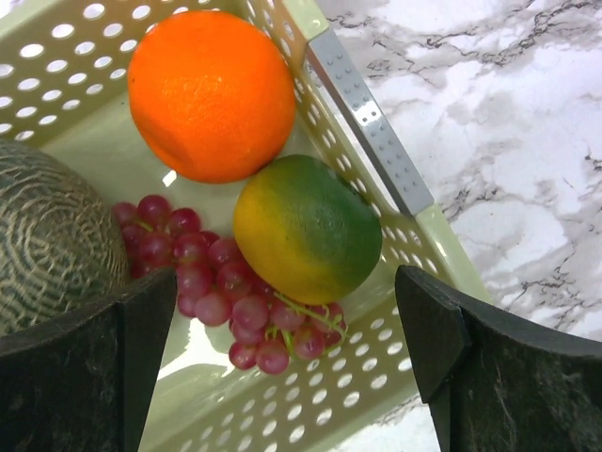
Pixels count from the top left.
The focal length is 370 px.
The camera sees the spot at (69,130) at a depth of two hundred thirteen millimetres.
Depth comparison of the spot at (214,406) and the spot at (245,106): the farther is the spot at (214,406).
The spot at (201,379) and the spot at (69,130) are one hundred sixty-nine millimetres apart.
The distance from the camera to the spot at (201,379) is two hundred thirty-one millimetres.
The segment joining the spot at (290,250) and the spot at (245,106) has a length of sixty-three millimetres.
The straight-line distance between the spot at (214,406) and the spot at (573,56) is three hundred fifteen millimetres.
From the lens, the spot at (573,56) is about two hundred thirty-one millimetres away.
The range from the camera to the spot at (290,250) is one hundred sixty millimetres.
